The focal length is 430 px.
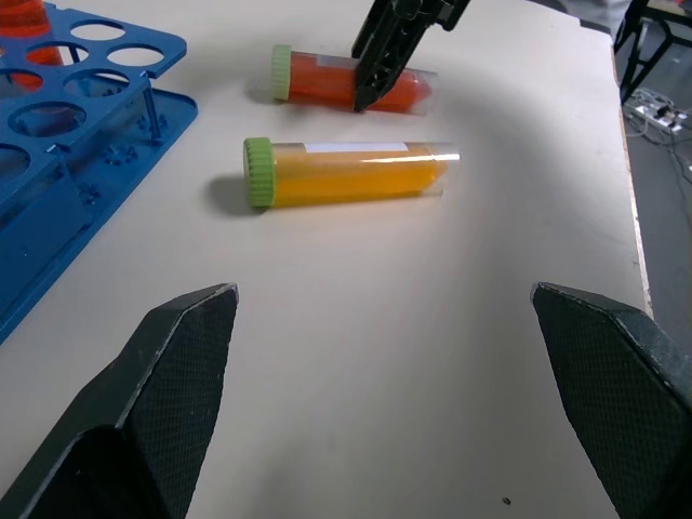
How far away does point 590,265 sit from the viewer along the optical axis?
22.8 cm

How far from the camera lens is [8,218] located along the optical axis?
0.496 feet

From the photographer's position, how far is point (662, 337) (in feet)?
0.22

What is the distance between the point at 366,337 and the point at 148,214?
12.4 centimetres

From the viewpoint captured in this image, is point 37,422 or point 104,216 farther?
point 104,216

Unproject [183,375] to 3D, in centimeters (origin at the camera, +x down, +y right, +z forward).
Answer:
(1.9, -2.7, 7.0)

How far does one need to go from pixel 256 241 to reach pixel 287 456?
10.2cm

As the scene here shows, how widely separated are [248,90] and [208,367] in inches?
10.23

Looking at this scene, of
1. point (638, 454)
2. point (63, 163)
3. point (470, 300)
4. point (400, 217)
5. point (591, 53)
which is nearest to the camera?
point (638, 454)

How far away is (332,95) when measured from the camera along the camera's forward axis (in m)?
0.29

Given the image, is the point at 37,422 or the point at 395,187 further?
the point at 395,187

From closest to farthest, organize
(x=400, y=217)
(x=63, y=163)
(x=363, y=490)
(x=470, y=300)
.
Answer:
1. (x=363, y=490)
2. (x=63, y=163)
3. (x=470, y=300)
4. (x=400, y=217)

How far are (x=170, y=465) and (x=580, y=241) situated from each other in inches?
9.47

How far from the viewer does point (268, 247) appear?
206mm

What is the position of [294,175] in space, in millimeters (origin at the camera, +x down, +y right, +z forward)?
(-41, -26, 210)

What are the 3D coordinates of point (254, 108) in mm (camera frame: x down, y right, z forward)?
(-101, -61, 283)

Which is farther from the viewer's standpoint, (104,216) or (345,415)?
(104,216)

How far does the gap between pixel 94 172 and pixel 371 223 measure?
0.474 feet

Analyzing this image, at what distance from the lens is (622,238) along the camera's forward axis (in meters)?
0.25

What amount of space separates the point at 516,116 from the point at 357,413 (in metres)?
0.27

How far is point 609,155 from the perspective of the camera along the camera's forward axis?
0.31 metres

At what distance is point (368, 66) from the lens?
0.27 metres

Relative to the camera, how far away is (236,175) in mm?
237
